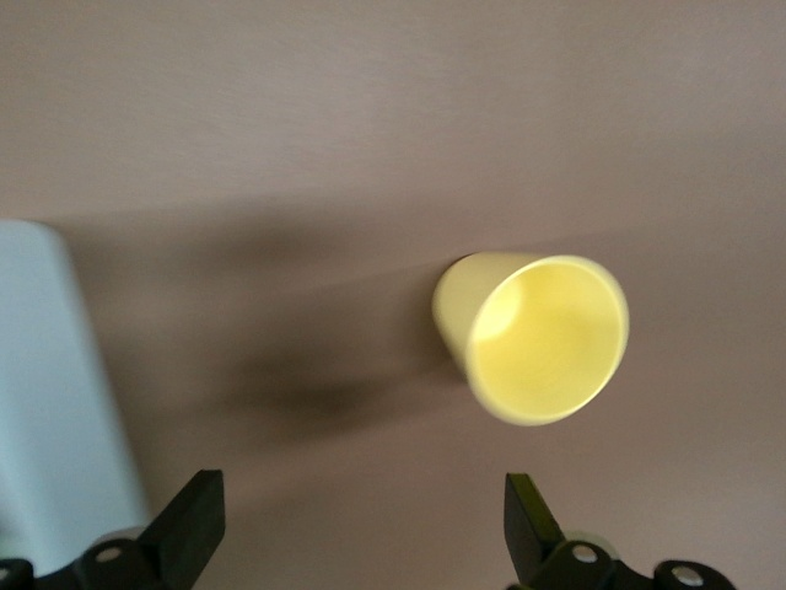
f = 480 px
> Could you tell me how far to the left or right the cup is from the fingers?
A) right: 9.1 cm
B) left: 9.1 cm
A
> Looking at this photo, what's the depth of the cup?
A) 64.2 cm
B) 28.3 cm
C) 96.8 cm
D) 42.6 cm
B
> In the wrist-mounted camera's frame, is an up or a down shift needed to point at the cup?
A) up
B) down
A
